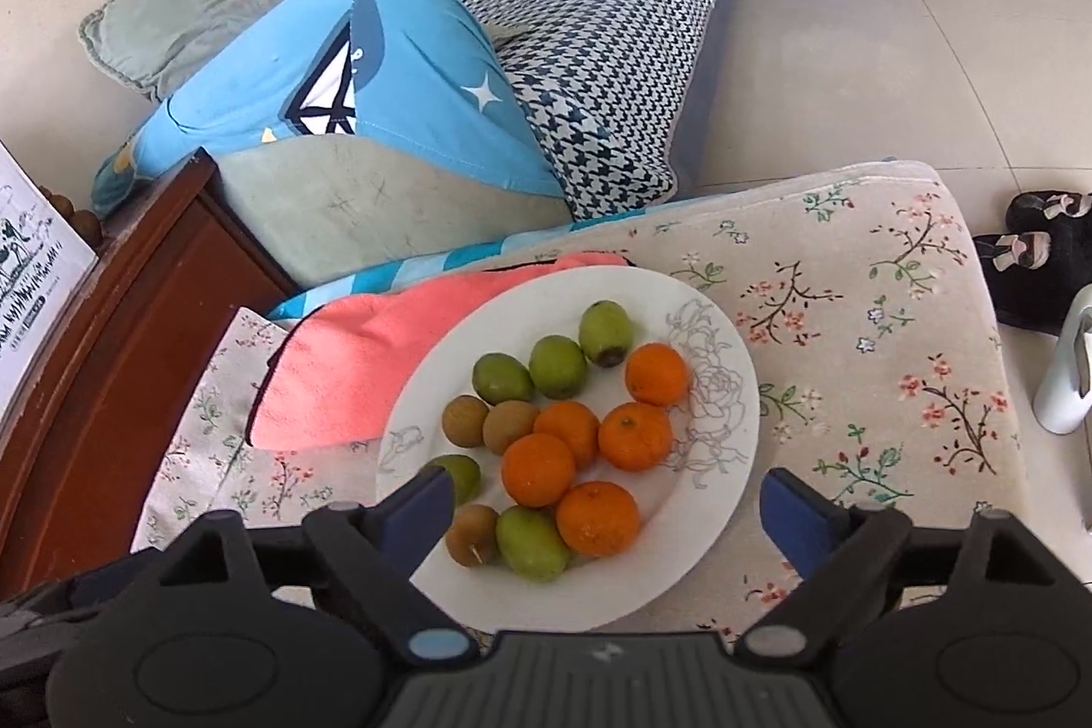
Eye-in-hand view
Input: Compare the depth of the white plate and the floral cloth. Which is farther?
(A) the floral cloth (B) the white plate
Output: A
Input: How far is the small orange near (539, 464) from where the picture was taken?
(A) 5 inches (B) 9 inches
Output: B
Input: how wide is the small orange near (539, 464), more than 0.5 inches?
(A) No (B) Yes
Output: B
